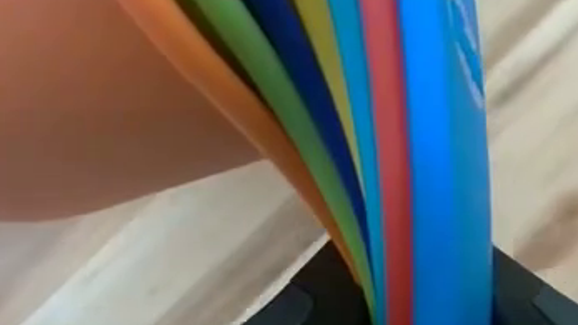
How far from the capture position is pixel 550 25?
165 millimetres

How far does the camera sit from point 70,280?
15.7 centimetres

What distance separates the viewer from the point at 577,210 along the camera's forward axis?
18.4cm

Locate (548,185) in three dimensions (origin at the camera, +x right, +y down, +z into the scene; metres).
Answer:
(0.091, 0.008, 0.179)

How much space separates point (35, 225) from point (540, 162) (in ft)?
0.51

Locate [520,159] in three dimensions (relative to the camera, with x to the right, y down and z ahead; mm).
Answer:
(78, -1, 174)

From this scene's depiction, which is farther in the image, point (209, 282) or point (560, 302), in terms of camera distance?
point (209, 282)

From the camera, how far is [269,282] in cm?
16.8

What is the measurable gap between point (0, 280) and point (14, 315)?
0.01 meters

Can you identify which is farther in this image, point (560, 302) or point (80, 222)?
point (80, 222)

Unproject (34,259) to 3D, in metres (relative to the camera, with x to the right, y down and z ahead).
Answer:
(-0.067, 0.026, 0.154)

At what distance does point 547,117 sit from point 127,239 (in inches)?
5.41

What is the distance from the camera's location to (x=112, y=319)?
0.532 feet

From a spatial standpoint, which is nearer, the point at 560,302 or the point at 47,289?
the point at 560,302

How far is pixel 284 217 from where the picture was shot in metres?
0.16

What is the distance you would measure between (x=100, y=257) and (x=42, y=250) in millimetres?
15

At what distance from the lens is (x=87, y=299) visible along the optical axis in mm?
159

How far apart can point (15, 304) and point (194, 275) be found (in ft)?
0.15

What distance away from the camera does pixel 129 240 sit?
15.7 centimetres

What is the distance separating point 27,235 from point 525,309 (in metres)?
0.13

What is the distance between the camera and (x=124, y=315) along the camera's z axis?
0.533ft
